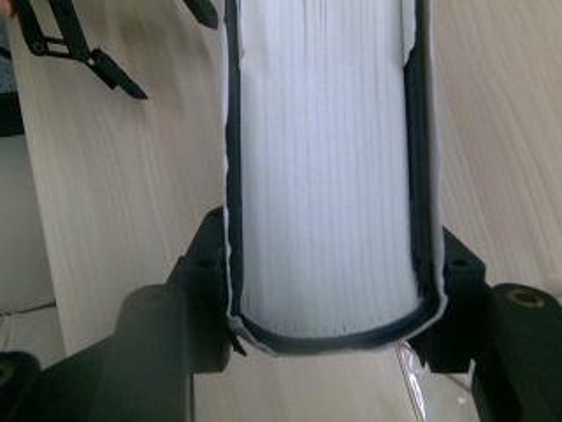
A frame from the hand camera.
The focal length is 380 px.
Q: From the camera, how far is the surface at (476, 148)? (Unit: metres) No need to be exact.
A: The depth is 0.29 m.
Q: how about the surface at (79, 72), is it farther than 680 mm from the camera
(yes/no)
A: No
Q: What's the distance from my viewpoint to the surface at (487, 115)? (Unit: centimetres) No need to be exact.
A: 30 cm or so.
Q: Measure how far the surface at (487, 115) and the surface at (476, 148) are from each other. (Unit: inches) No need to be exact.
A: Around 1 in, point to point.
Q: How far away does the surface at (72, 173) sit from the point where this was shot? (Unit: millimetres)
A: Close to 283 mm.
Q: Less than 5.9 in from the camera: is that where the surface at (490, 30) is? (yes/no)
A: No
